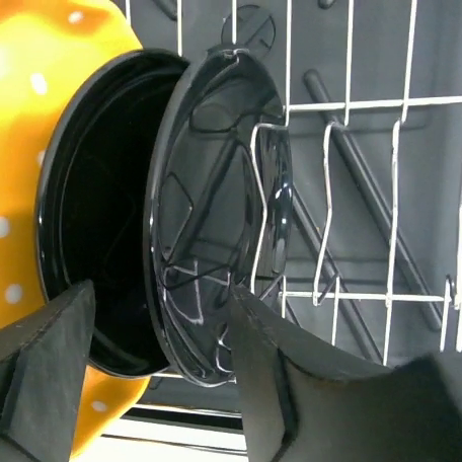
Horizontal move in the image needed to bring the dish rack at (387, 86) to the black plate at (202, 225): left.
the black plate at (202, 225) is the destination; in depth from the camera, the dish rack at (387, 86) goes closer
